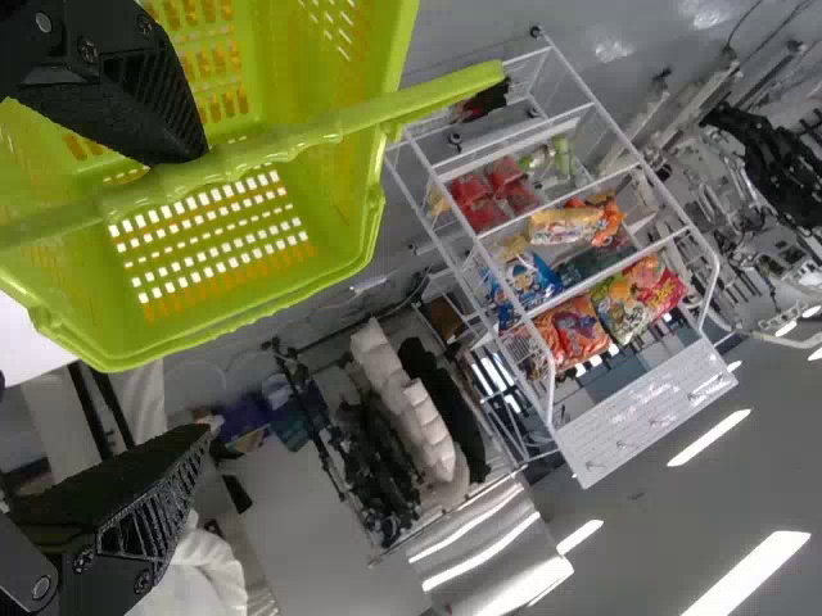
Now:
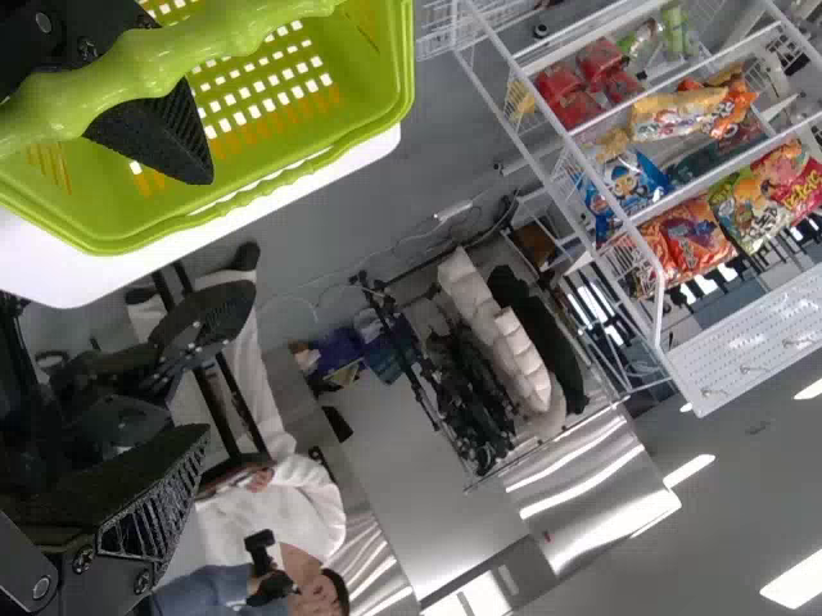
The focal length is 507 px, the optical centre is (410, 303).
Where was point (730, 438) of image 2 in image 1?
[615, 503]
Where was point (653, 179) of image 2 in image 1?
[546, 277]
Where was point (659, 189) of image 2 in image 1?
[551, 286]
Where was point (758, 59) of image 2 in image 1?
[630, 175]
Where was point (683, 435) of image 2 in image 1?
[577, 499]
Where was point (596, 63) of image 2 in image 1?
[501, 177]
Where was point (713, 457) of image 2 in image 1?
[601, 522]
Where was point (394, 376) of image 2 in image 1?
[301, 443]
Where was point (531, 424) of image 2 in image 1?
[435, 493]
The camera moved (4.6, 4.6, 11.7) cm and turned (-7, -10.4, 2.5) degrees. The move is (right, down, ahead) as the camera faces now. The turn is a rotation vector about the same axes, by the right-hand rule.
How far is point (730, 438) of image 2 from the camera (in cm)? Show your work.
Match in image 1: (615, 503)
Lens distortion: small
Without the rotation = (615, 503) rotated by (7, 10.4, -2.5) degrees = (729, 438)
Parallax in x = 729 − 730 = -1 px, too small to triangulate
Depth ≈ 519.8 cm
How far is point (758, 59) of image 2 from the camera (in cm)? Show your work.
Match in image 1: (630, 175)
Lens distortion: small
Without the rotation = (630, 175) rotated by (7, 10.4, -2.5) degrees = (755, 75)
Parallax in y = 75 − 59 = 16 px
Pixels from centre = 75 − 303 = -228 px
Depth = (focal length × move down − pixels from centre × move ahead) / parallax = (507 × 4.6 − (-228) × 11.7) / 16 = (2332.2 − (-2667.6)) / 16 = 4999.8 / 16 = 312.5 cm
